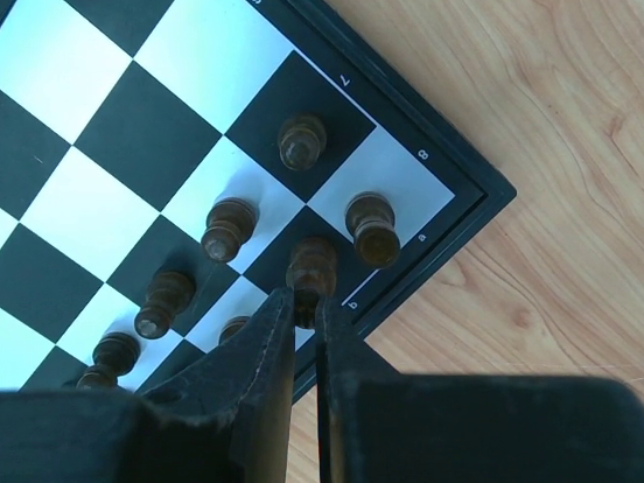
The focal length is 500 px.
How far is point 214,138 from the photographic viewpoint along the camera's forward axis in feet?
0.536

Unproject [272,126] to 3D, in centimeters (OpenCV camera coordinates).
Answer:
(-1.6, -3.7, 16.2)

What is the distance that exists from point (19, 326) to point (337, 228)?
0.127m

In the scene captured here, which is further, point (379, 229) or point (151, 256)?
point (151, 256)

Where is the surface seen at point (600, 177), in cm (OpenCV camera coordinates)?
(10.5, -2.4, 18.8)

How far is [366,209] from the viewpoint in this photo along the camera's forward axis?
16.1 cm

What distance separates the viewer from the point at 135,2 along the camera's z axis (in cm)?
14.9

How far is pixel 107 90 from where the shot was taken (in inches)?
6.22

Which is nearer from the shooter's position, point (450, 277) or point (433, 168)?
point (433, 168)

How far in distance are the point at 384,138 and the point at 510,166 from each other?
0.056 metres

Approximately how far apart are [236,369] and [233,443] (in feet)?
0.067

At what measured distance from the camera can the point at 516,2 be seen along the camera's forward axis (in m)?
0.166

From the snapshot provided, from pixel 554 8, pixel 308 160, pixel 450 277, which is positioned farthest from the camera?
pixel 450 277

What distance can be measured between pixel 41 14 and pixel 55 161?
0.045 m

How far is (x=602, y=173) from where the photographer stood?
18.7 centimetres

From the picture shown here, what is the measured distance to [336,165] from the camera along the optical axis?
0.546 ft

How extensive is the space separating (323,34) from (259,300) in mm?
94

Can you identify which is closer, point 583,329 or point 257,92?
point 257,92

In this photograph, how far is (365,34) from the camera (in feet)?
0.559

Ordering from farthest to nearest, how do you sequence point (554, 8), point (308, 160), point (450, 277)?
point (450, 277)
point (554, 8)
point (308, 160)

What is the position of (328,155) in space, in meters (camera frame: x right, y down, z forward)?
(0.002, -0.028, 0.165)

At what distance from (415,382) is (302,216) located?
0.141 metres

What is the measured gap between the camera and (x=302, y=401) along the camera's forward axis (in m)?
0.227
